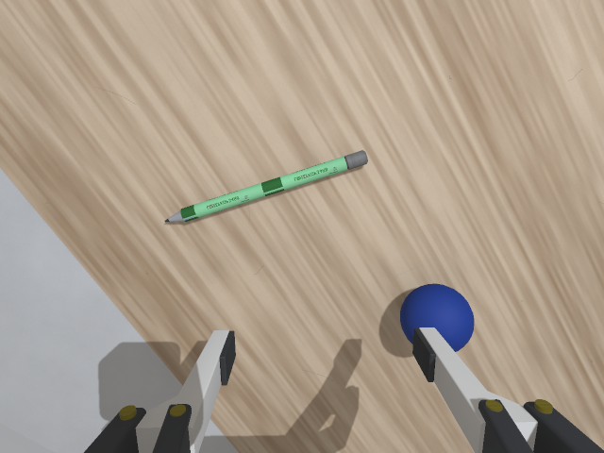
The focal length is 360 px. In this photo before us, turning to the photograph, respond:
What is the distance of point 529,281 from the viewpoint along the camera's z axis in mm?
222

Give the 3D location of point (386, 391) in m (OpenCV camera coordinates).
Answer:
(0.057, 0.110, 0.239)

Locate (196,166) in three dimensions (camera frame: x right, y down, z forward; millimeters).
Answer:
(-60, -34, 202)

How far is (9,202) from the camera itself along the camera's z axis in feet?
0.68

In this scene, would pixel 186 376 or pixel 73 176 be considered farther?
pixel 186 376

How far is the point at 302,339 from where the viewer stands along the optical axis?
0.752 feet

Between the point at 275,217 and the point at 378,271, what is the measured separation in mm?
72

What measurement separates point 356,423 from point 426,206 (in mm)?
155

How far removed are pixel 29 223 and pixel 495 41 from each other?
28.2 cm

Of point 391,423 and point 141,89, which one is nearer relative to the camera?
point 141,89

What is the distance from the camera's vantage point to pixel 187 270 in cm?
21.7

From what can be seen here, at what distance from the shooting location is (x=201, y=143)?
199 millimetres

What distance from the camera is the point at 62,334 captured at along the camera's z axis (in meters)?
0.23

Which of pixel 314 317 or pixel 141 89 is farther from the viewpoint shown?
pixel 314 317

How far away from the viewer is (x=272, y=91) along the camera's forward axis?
19.3cm

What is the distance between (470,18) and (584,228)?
0.459ft

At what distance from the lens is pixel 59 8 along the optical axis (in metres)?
0.18
